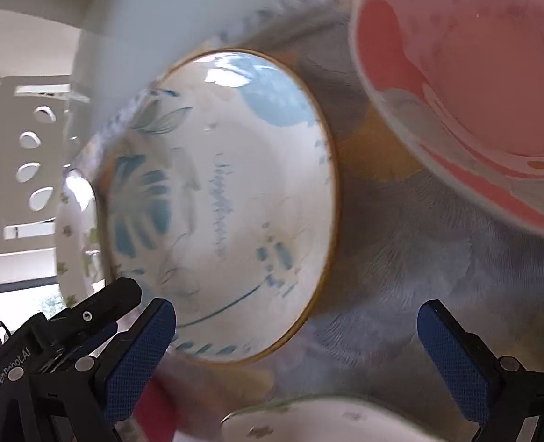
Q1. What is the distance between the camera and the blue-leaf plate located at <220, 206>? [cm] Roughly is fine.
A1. 22

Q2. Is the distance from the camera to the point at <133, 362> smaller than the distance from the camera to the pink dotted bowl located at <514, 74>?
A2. yep

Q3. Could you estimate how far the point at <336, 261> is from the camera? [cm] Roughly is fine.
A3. 17

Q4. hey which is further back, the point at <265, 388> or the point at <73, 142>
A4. point at <73, 142>

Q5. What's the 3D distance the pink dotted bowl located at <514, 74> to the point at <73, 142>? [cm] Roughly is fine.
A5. 66

